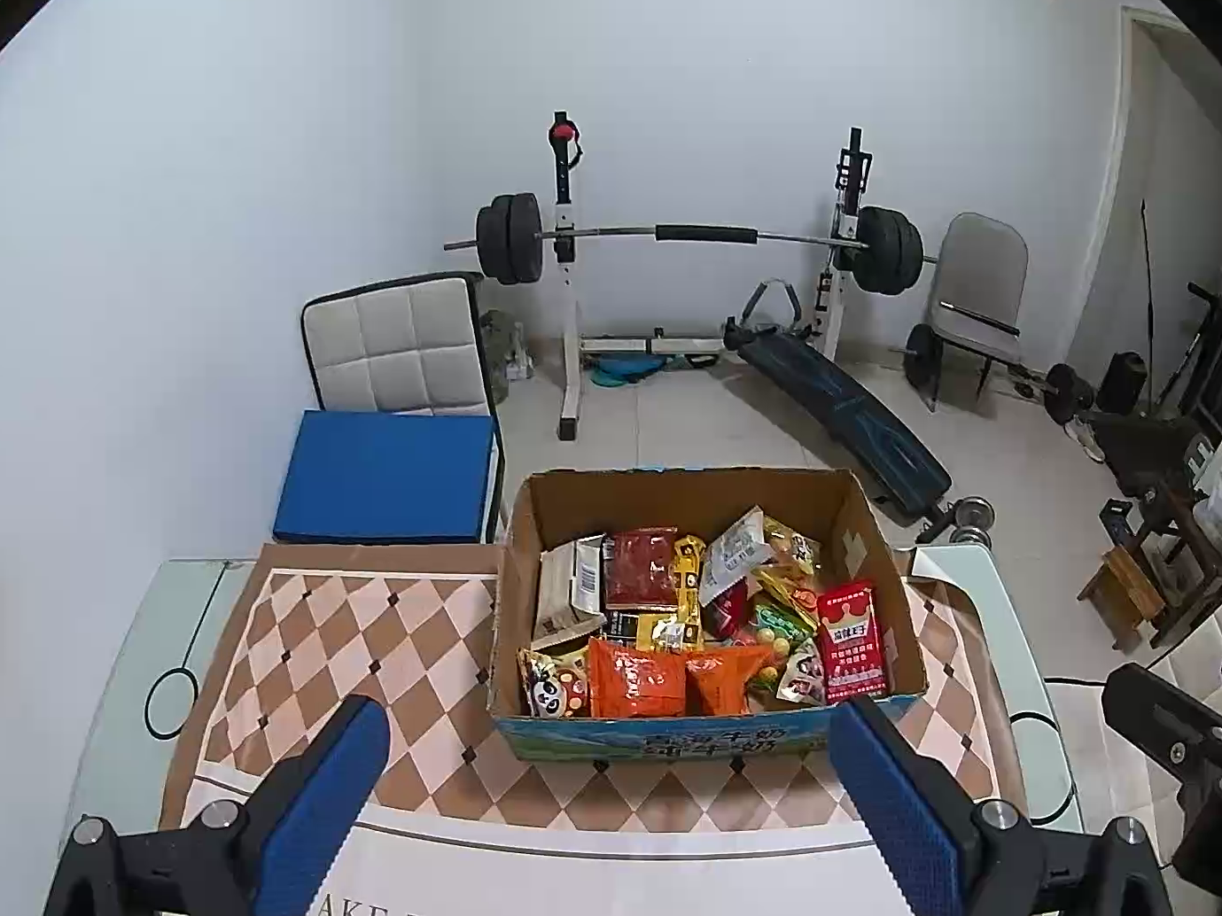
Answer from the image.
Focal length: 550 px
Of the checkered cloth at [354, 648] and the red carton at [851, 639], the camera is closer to the red carton.
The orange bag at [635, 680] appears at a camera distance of 44 centimetres.
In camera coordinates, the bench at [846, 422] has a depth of 165 centimetres.
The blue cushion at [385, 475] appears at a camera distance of 101 centimetres.
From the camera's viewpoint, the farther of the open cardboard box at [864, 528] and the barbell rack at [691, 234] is the barbell rack.
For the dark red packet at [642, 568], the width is 6 centimetres.
